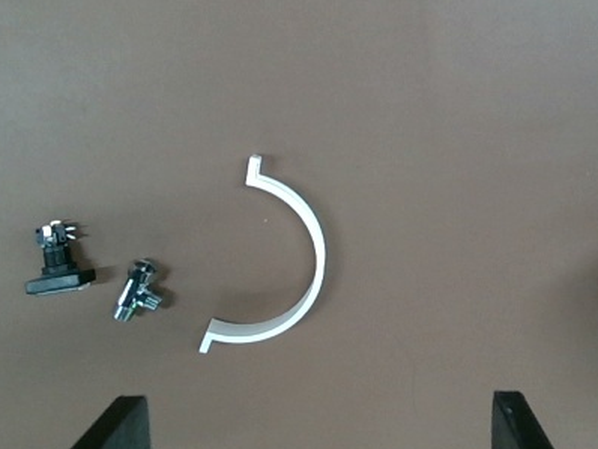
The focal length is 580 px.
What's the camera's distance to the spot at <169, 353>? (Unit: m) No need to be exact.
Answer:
0.60
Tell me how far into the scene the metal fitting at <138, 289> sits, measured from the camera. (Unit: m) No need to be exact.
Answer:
0.57
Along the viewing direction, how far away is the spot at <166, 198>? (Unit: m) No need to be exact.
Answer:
0.56
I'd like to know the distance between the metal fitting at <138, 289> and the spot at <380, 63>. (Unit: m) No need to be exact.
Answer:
0.31
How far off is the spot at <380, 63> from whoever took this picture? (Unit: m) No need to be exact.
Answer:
0.51
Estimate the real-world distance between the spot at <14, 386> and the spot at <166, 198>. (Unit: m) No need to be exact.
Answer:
0.25
